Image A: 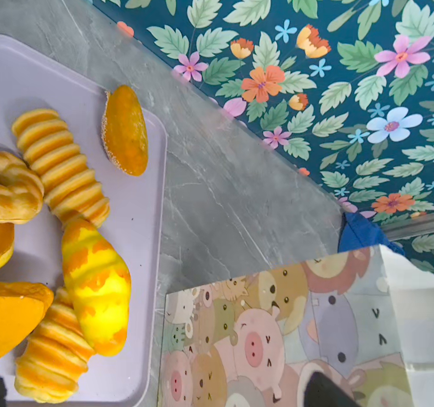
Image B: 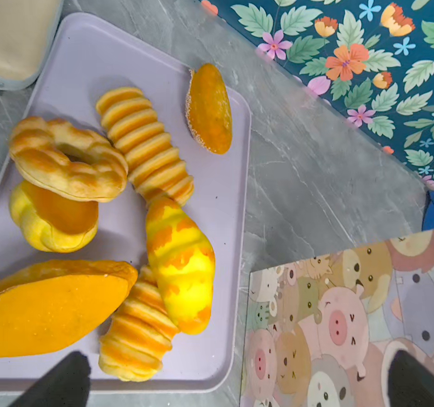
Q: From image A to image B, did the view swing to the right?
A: No.
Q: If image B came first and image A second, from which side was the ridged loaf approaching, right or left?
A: Right.
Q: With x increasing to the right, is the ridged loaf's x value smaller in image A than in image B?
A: Yes.
